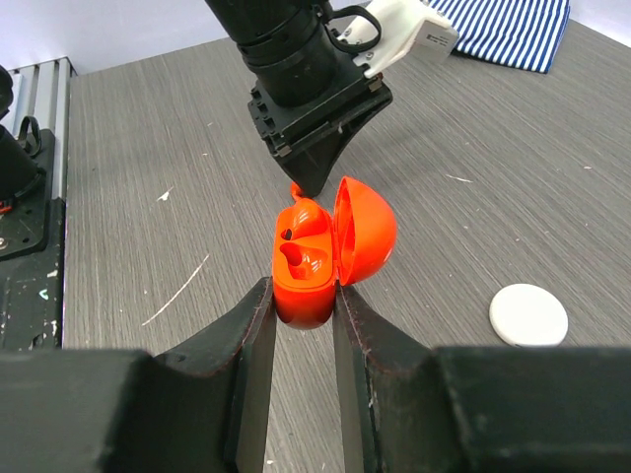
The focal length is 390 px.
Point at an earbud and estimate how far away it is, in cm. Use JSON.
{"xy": [310, 222], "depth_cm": 13.5}
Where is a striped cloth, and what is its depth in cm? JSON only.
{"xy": [514, 33], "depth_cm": 50.9}
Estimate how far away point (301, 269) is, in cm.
12.6
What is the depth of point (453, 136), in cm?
41.3
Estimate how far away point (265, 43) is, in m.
0.232
